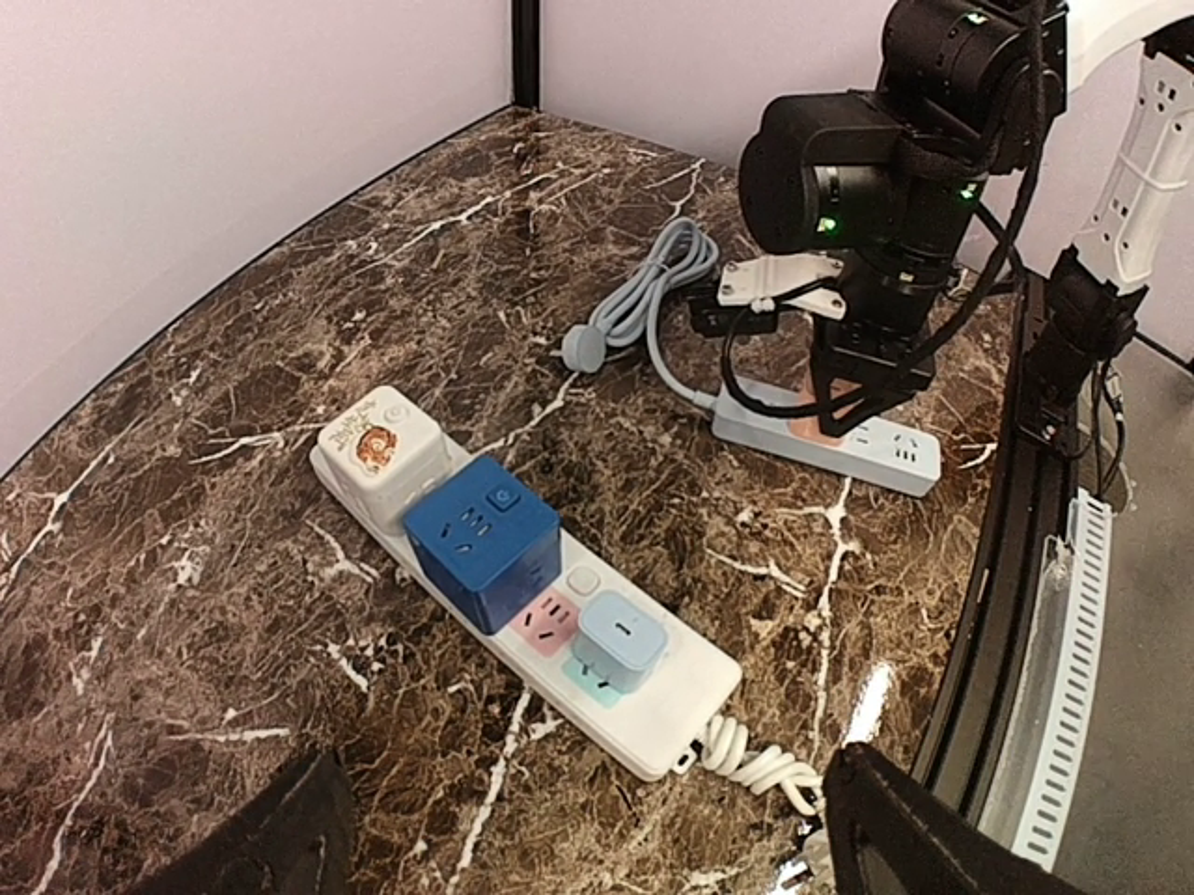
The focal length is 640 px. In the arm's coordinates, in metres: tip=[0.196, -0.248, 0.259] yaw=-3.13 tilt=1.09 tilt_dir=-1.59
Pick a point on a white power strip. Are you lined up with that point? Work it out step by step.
White power strip: pixel (648, 726)
Spot straight below the gripper: (568, 853)
Error right in the image: about 0.040 m
Error up in the image: about 0.065 m
Image right, in the arm's axes = (cos(yaw), sin(yaw)) = (cos(-3.13), sin(-3.13)) = (-1.000, -0.012)
Image up, in the arm's axes = (-sin(yaw), cos(yaw)) = (0.012, -1.000)
Move = error right * image right + error up * image up = 0.040 * (-1.000, -0.012) + 0.065 * (0.012, -1.000) = (-0.039, -0.065) m
New position = tip + move = (0.196, -0.248) + (-0.039, -0.065) = (0.157, -0.313) m
Length of the move = sqrt((-0.039)^2 + (-0.065)^2) = 0.076 m
Lined up (within 0.02 m)? 0.076 >= 0.02, so no
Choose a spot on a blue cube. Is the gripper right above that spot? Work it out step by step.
Blue cube: pixel (482, 532)
Spot straight below the gripper: (568, 853)
Error right in the image: about -0.044 m
Error up in the image: about 0.144 m
Image right, in the arm's axes = (cos(yaw), sin(yaw)) = (cos(-3.13), sin(-3.13)) = (-1.000, -0.012)
Image up, in the arm's axes = (-sin(yaw), cos(yaw)) = (0.012, -1.000)
Move = error right * image right + error up * image up = -0.044 * (-1.000, -0.012) + 0.144 * (0.012, -1.000) = (0.046, -0.143) m
New position = tip + move = (0.196, -0.248) + (0.046, -0.143) = (0.242, -0.391) m
Length of the move = sqrt(0.046^2 + (-0.143)^2) = 0.150 m
Lined up (within 0.02 m)? 0.150 >= 0.02, so no
